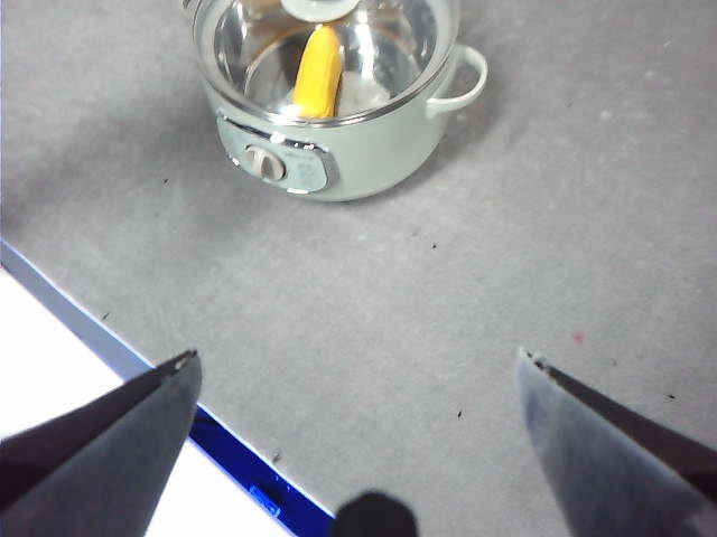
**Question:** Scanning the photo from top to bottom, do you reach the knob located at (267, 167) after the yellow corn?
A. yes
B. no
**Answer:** A

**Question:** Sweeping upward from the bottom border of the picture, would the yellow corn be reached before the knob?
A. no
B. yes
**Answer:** A

